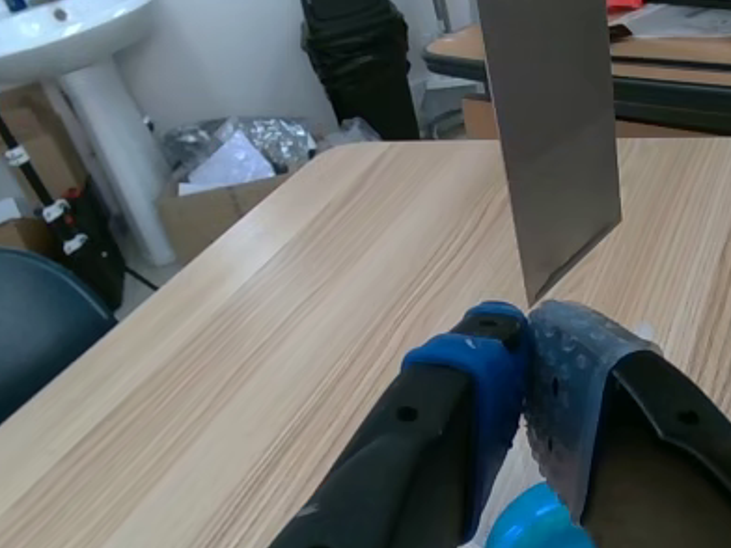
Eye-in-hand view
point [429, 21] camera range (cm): 262.7
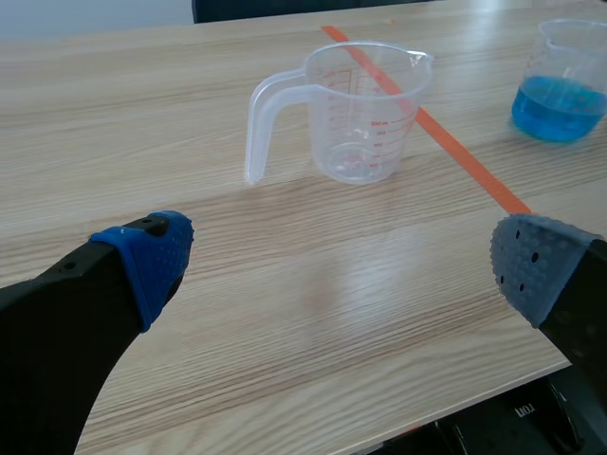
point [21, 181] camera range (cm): 31.2
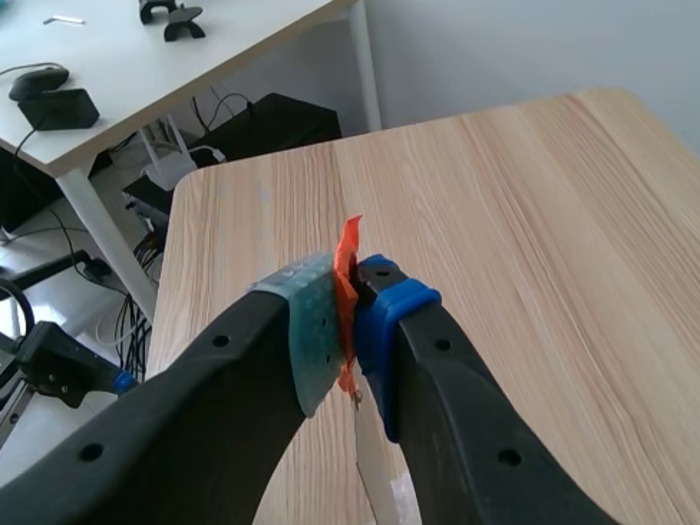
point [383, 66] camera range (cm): 121.8
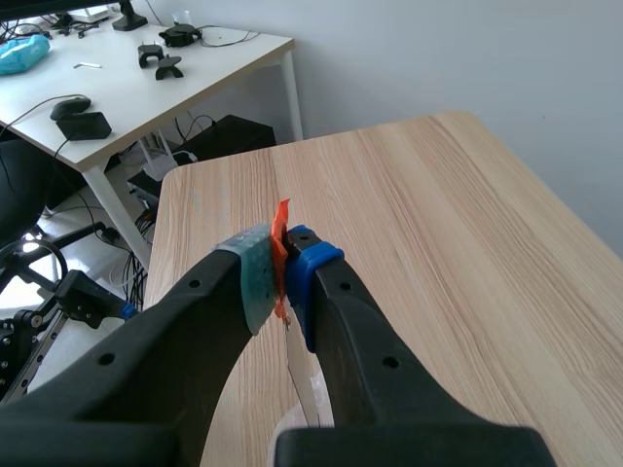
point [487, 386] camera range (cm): 38.2
